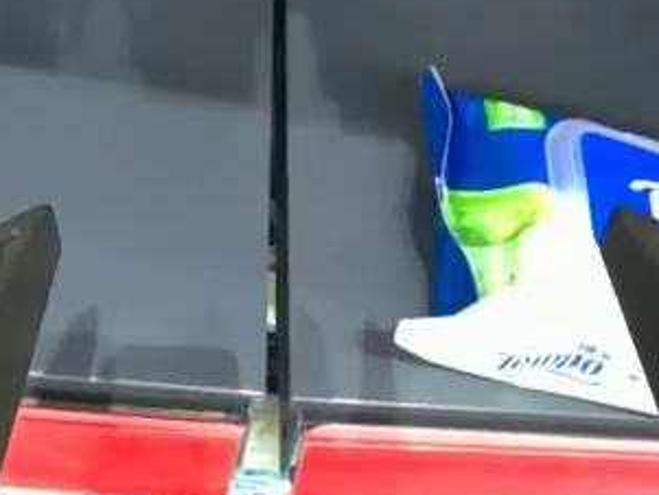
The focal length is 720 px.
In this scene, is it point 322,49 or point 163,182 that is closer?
point 163,182

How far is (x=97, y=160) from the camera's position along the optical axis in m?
0.271

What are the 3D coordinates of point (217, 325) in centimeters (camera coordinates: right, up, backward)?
(-4.0, -2.7, -25.0)

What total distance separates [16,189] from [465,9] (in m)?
0.242

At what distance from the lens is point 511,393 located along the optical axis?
0.266 metres

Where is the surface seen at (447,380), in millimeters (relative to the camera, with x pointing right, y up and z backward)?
(42, -48, -263)

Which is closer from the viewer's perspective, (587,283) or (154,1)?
(587,283)

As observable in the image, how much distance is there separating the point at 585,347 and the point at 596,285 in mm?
23

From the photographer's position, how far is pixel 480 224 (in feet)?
0.835

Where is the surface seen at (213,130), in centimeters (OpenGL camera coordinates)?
(-4.8, 4.8, -29.2)

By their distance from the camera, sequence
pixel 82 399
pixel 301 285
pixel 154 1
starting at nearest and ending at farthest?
1. pixel 82 399
2. pixel 301 285
3. pixel 154 1

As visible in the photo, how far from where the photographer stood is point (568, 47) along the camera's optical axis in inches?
15.00

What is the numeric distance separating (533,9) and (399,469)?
0.258 m

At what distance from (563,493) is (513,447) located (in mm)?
35

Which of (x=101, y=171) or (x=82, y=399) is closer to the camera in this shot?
(x=82, y=399)

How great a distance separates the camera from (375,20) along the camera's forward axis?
35.4 cm

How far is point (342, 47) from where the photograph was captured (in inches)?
13.35

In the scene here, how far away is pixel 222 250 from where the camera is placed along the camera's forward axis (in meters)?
0.265

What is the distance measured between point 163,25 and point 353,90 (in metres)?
0.090

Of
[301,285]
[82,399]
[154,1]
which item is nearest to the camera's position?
[82,399]

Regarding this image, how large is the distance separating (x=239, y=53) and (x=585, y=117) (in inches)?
6.70

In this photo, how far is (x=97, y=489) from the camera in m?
0.240

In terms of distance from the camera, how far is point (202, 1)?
0.327m
